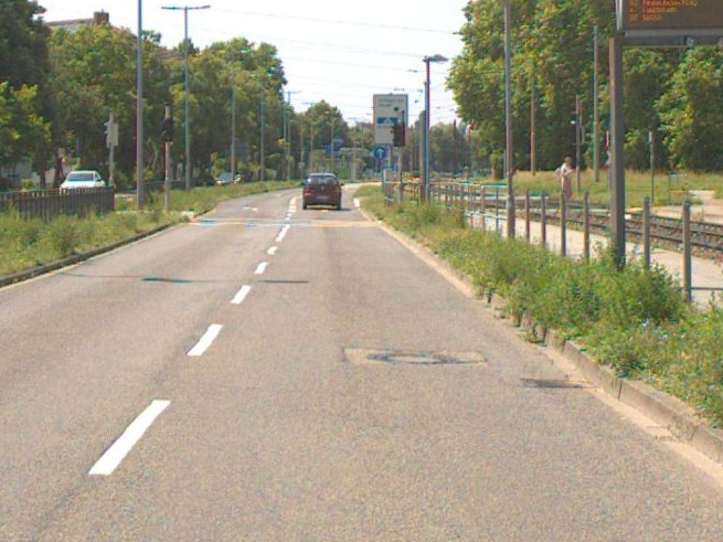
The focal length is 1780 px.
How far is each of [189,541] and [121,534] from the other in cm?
33

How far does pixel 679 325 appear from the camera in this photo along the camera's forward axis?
14.3 metres

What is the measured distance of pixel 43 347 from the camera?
52.8ft

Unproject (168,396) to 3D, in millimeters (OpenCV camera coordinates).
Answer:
(-1354, 832, 12570)

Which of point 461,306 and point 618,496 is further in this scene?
point 461,306

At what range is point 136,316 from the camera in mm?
20016

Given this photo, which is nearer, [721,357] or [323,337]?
[721,357]

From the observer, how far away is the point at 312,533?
306 inches

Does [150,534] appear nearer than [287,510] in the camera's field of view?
Yes

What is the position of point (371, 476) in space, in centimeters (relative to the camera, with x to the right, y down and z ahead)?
(5, 101, 925)

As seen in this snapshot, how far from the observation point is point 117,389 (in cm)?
1309

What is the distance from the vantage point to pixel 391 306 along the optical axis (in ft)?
73.1

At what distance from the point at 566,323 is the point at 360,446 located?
5807 mm

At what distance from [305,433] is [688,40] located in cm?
1017

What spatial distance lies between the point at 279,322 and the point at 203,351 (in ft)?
11.0

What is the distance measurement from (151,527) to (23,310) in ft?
42.6

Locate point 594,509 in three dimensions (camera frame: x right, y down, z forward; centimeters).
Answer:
(109, 107, 844)

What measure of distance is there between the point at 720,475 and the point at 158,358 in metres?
6.98

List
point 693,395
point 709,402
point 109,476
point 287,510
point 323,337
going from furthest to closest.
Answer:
point 323,337
point 693,395
point 709,402
point 109,476
point 287,510

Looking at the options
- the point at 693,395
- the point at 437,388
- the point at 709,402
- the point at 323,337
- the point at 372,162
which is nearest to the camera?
the point at 709,402

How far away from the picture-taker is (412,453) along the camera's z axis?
10.2 meters

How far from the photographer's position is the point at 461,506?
860 cm

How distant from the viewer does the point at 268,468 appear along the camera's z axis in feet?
32.0
